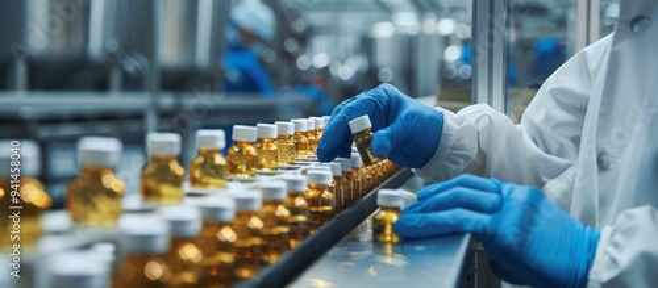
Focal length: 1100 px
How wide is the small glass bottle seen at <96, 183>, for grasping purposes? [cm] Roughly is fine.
about 3 centimeters

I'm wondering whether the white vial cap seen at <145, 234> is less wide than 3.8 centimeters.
yes

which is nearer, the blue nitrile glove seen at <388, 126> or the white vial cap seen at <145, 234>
the white vial cap

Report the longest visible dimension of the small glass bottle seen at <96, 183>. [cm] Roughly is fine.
about 6 centimeters

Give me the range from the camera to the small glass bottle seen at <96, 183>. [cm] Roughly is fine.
about 70 centimeters

